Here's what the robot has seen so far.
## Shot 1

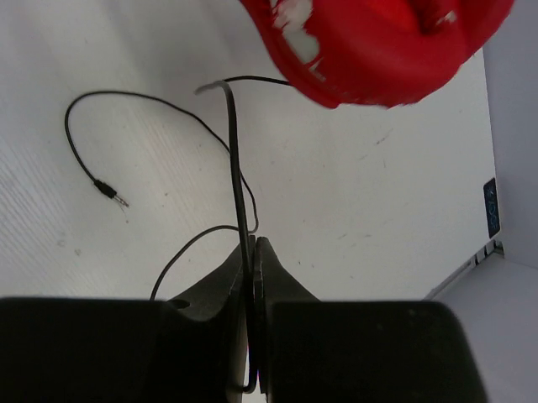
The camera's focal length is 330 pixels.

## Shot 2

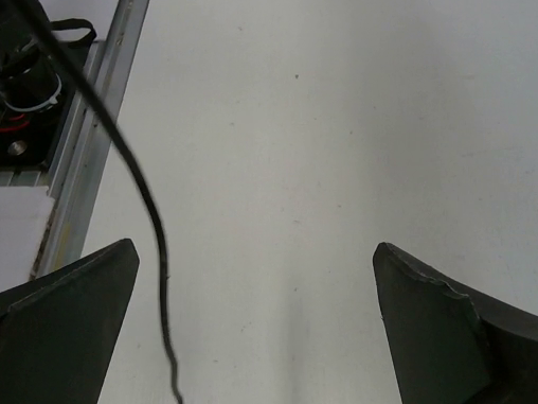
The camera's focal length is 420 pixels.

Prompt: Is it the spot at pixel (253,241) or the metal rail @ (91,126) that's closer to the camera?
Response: spot at pixel (253,241)

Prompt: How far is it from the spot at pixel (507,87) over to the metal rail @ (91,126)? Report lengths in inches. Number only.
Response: 19.2

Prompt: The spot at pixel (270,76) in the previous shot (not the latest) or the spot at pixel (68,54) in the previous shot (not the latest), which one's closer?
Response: spot at pixel (68,54) in the previous shot (not the latest)

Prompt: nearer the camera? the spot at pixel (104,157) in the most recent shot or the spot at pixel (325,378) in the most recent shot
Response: spot at pixel (325,378) in the most recent shot

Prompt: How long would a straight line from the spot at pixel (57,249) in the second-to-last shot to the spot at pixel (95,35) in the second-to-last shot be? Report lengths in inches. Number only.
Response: 7.2

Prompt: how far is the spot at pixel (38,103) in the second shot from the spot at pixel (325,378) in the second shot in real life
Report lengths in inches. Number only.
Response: 16.4

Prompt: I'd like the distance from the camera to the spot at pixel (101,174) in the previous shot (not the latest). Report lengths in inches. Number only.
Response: 11.3

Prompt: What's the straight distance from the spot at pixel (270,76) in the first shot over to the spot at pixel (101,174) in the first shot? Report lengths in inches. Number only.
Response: 7.5

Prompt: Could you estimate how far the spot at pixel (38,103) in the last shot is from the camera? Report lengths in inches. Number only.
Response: 18.2

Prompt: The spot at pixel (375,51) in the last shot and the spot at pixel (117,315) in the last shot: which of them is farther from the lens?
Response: spot at pixel (375,51) in the last shot

